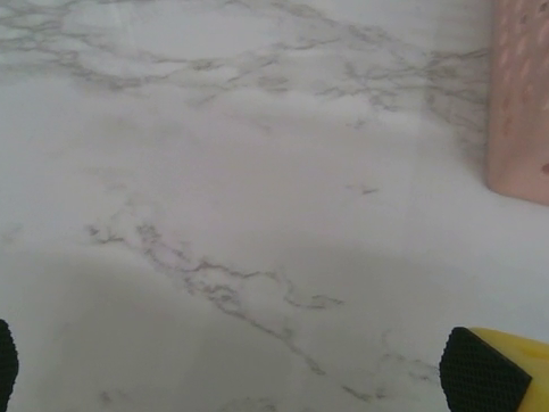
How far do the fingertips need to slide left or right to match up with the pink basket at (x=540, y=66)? Should be 4.0 in to the right.
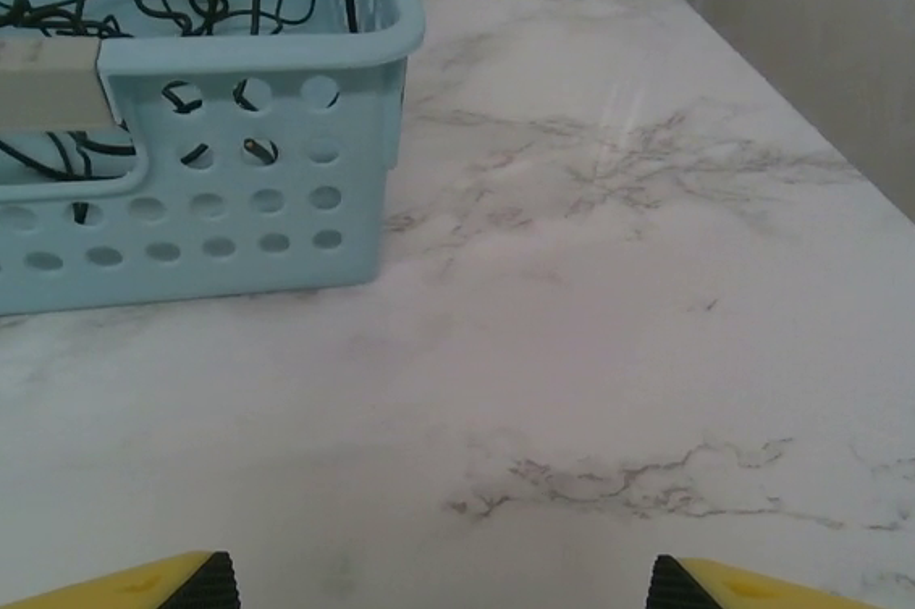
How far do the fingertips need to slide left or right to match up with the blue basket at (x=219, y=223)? Should be 2.3 in to the left.
